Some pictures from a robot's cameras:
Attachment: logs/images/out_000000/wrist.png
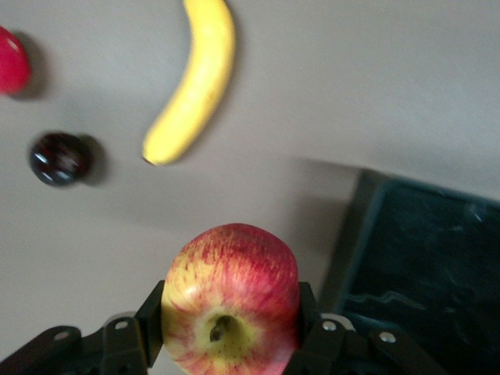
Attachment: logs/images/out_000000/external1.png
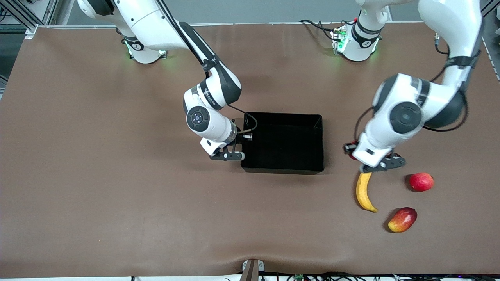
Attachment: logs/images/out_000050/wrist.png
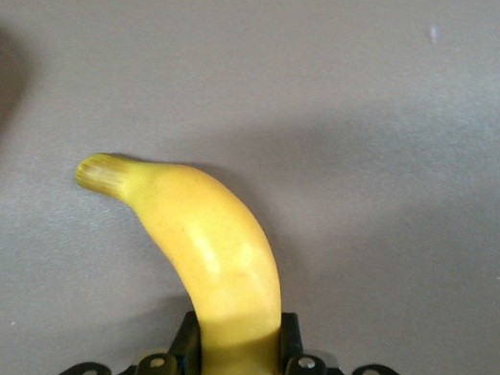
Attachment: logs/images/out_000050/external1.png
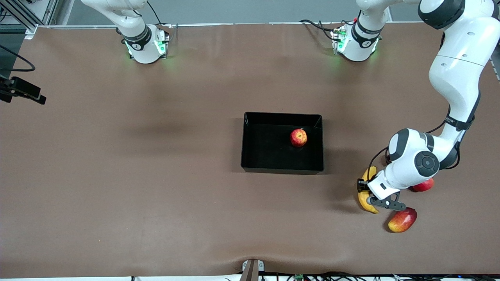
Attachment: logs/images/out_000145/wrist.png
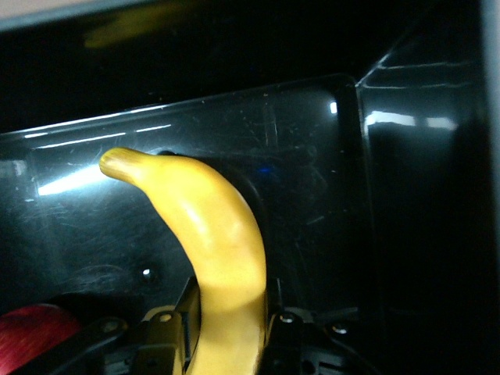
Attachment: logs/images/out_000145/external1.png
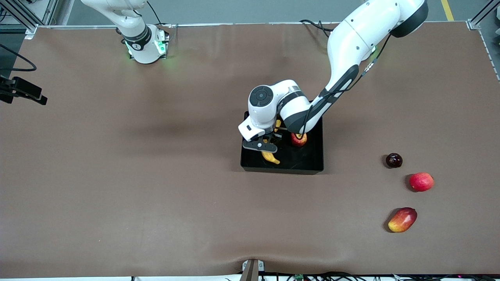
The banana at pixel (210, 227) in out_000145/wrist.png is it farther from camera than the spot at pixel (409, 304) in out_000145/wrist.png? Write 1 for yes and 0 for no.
0
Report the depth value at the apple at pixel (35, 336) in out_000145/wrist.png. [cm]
16.8 cm
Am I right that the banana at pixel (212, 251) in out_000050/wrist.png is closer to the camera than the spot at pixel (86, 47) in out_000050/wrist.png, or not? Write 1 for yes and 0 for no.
1
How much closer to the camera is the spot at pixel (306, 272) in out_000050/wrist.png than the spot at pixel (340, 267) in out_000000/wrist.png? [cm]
11.9 cm
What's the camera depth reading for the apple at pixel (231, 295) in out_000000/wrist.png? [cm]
12.2 cm
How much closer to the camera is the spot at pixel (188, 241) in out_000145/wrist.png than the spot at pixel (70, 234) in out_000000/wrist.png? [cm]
24.7 cm
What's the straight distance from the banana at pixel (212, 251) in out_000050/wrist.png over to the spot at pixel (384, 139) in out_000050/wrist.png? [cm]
9.9 cm
